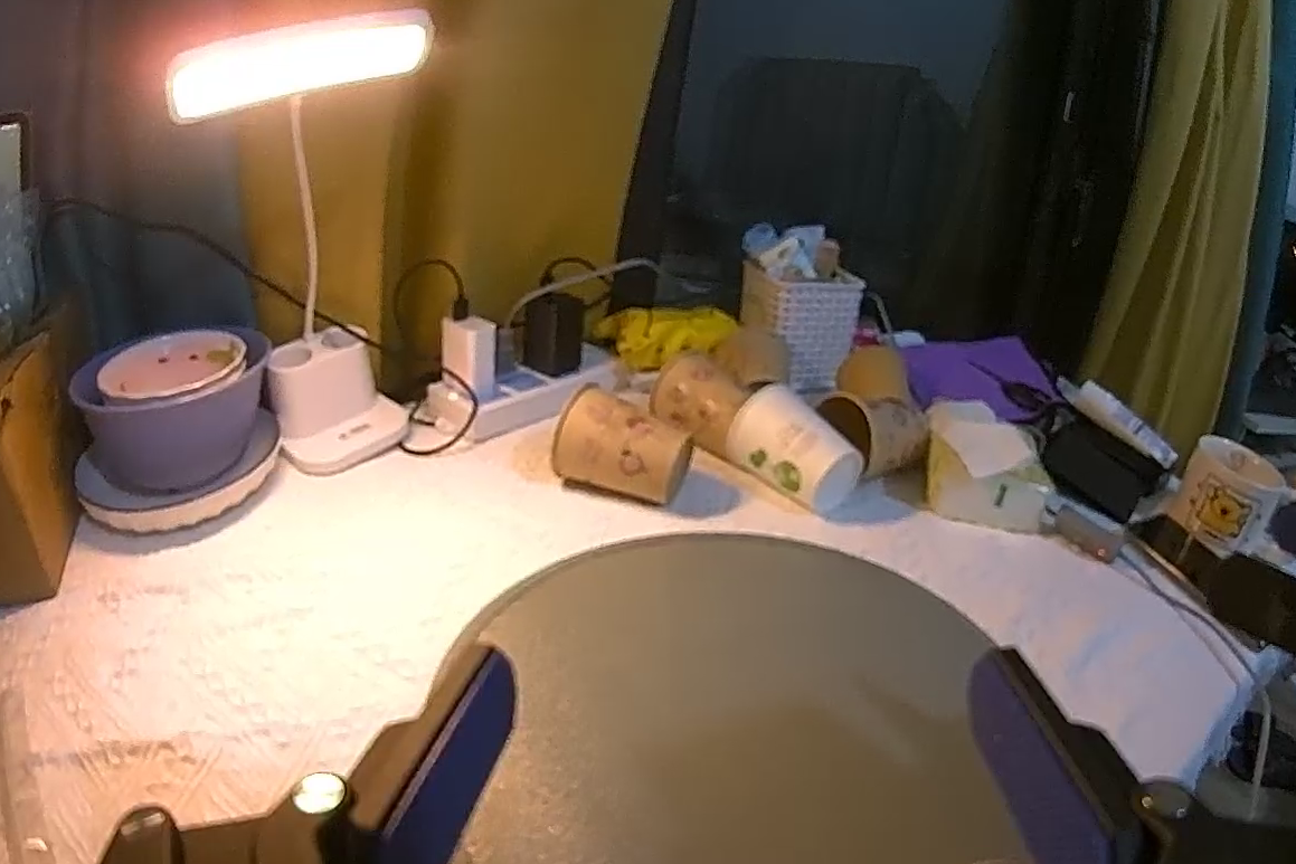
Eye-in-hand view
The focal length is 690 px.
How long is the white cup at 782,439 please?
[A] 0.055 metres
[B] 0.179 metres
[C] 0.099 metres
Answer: [C] 0.099 metres
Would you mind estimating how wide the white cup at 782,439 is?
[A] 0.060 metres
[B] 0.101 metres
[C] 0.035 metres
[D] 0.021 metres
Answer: [A] 0.060 metres
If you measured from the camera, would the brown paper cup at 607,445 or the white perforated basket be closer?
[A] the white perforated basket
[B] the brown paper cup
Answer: [B] the brown paper cup
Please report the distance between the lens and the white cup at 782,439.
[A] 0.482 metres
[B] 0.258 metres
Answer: [A] 0.482 metres
